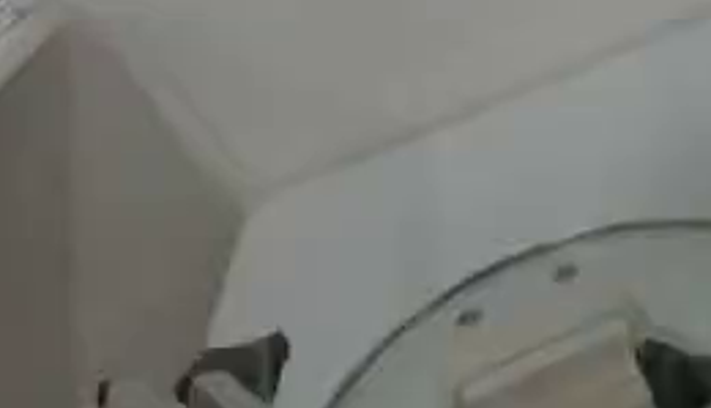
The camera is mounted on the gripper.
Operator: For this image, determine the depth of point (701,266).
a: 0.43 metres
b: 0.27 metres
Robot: a
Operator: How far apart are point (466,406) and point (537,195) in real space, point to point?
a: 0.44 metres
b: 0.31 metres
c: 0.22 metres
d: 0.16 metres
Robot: c
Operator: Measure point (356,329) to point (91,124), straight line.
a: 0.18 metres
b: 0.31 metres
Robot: b
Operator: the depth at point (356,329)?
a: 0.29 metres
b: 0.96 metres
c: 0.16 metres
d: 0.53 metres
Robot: d
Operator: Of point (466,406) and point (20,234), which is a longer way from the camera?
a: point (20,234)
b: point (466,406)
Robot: a
